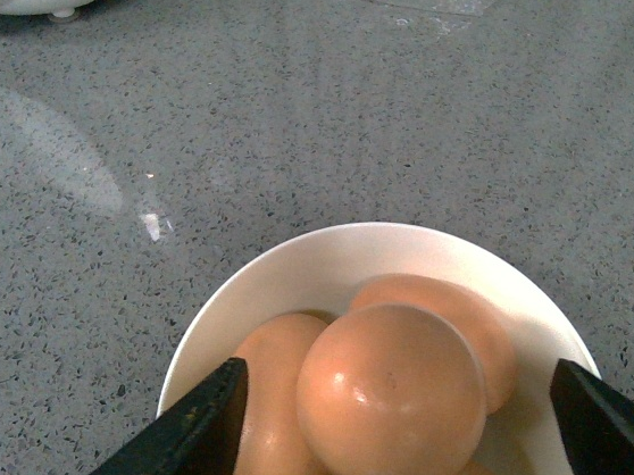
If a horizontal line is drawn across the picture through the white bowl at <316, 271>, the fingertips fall below it.
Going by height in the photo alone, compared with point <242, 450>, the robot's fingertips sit higher.
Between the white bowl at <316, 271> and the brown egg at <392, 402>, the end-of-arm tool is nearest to the brown egg.
